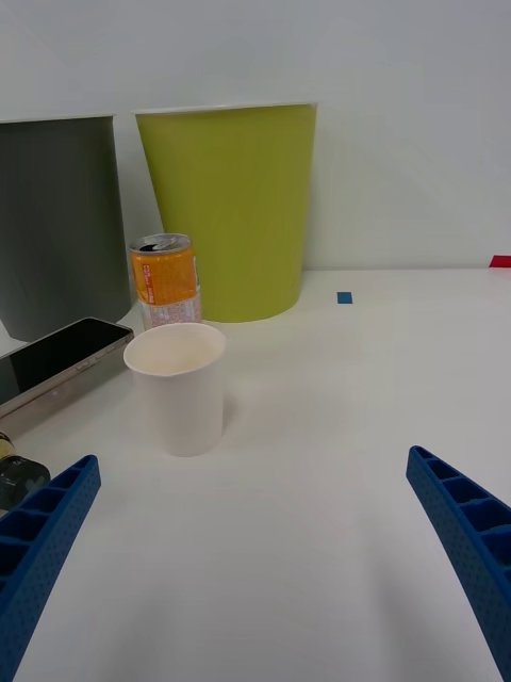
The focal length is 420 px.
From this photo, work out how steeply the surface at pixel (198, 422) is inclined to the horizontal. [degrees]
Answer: 83
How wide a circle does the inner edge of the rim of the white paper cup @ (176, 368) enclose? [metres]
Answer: 0.067
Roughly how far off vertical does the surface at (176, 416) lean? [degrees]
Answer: 9
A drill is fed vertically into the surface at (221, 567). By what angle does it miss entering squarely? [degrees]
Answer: 0
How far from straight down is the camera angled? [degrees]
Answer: 60
